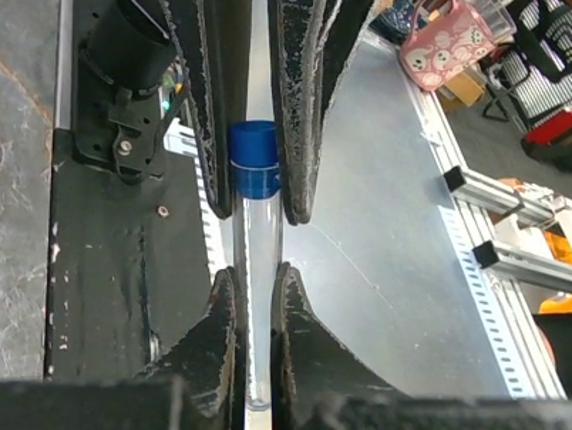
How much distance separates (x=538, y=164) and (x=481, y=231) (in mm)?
3814

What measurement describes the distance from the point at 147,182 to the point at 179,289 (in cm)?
8.5

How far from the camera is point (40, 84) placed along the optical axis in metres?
0.394

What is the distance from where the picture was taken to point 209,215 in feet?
1.417

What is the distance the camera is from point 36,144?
0.365 metres

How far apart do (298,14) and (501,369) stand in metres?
0.569

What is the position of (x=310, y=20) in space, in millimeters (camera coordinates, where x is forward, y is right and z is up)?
(112, 5, 39)

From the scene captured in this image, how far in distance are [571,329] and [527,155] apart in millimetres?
3599

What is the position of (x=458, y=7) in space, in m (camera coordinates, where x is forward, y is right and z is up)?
(0.811, 0.251, 0.301)

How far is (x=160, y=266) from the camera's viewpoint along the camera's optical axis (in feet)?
1.233

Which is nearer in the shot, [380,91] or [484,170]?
[380,91]

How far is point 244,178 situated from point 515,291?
0.662 metres

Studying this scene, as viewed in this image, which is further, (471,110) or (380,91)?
(471,110)

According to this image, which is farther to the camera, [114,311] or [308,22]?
[114,311]

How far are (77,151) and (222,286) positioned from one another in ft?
0.938

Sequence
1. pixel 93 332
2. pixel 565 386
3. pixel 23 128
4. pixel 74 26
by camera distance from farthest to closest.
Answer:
pixel 565 386 > pixel 74 26 > pixel 23 128 > pixel 93 332

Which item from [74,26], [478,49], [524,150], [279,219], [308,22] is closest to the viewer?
[308,22]

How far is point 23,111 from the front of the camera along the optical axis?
14.64 inches

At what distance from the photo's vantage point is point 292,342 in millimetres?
94

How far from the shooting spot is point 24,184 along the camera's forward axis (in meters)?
0.345

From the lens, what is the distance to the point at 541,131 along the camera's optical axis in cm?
418.4

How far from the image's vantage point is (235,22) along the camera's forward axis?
13.6 centimetres

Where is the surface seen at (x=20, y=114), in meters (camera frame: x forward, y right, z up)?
(0.370, -0.180, 0.068)
